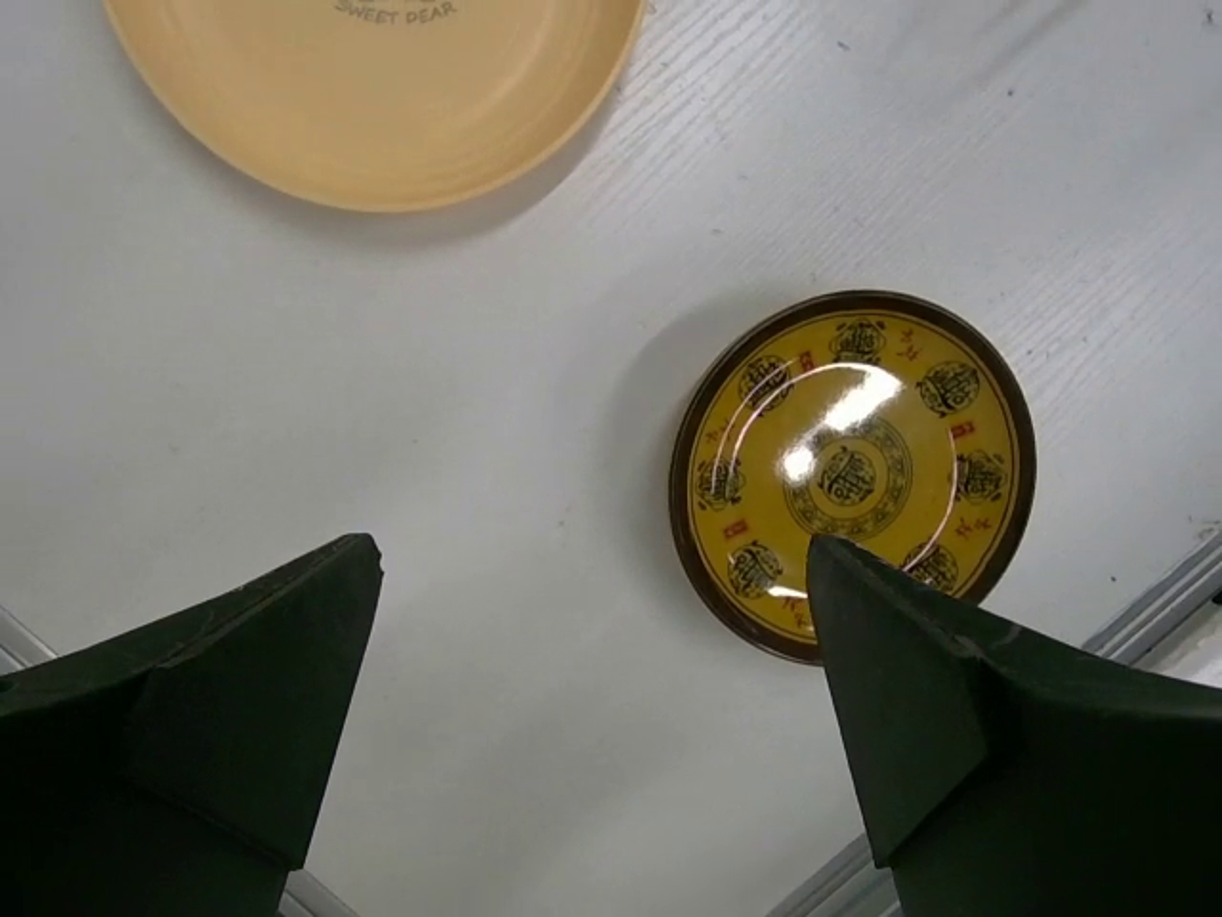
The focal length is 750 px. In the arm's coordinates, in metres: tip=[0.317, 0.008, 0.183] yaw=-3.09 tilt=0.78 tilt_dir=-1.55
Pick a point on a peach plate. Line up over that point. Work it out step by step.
Peach plate: pixel (373, 86)
Where the gripper would land: (589, 462)
Gap right in the image ≈ -0.082 m
Gap up in the image ≈ 0.148 m
Image right, in the arm's axes = (cos(yaw), sin(yaw)) = (cos(-3.09), sin(-3.09)) = (-0.999, -0.052)
Image up, in the arm's axes = (-sin(yaw), cos(yaw)) = (0.052, -0.999)
Move = gap right × image right + gap up × image up = -0.082 × (-0.999, -0.052) + 0.148 × (0.052, -0.999) = (0.090, -0.144) m
New position = tip + move = (0.317, 0.008) + (0.090, -0.144) = (0.407, -0.136) m
Distance to move = √(0.090² + (-0.144)²) = 0.170 m
Lined up before the move (within 0.02 m)? 0.170 ≥ 0.02, so no
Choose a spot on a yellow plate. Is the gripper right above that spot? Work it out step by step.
Yellow plate: pixel (854, 469)
Where the gripper would land: (589, 462)
Gap right in the image ≈ 0.108 m
Gap up in the image ≈ -0.002 m
Image right, in the arm's axes = (cos(yaw), sin(yaw)) = (cos(-3.09), sin(-3.09)) = (-0.999, -0.052)
Image up, in the arm's axes = (-sin(yaw), cos(yaw)) = (0.052, -0.999)
Move = gap right × image right + gap up × image up = 0.108 × (-0.999, -0.052) + (-0.002) × (0.052, -0.999) = (-0.108, -0.004) m
New position = tip + move = (0.317, 0.008) + (-0.108, -0.004) = (0.209, 0.004) m
Distance to move = √((-0.108)² + (-0.004)²) = 0.108 m
Lined up (within 0.02 m)? 0.108 ≥ 0.02, so no
